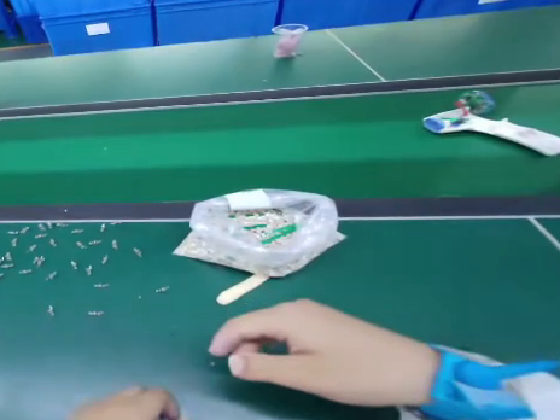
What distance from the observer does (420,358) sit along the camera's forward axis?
282 mm

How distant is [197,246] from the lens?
452 millimetres

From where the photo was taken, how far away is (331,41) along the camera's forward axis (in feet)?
3.165

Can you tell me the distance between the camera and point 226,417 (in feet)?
1.196

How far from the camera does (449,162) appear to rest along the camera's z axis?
760mm
